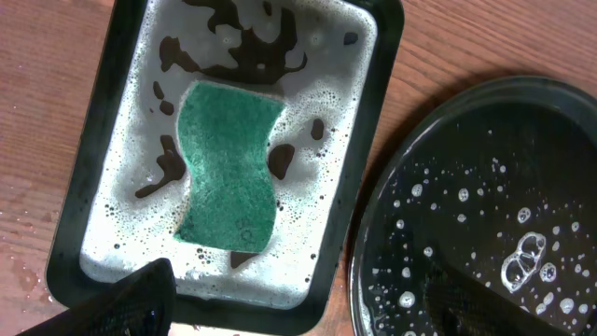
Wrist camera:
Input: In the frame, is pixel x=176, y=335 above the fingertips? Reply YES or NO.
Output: NO
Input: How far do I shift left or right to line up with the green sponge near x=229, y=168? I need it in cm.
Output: 5.1 to the left
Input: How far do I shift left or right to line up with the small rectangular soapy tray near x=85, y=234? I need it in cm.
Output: 15.1 to the left
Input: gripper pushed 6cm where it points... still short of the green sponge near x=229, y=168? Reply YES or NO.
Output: YES
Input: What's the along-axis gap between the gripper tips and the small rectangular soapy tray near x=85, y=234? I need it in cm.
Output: 9.8
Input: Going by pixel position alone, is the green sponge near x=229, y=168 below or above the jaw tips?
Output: above
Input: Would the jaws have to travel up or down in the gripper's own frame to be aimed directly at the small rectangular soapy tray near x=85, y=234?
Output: down
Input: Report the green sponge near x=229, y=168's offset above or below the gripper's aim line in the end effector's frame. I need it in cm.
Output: 2.4 down
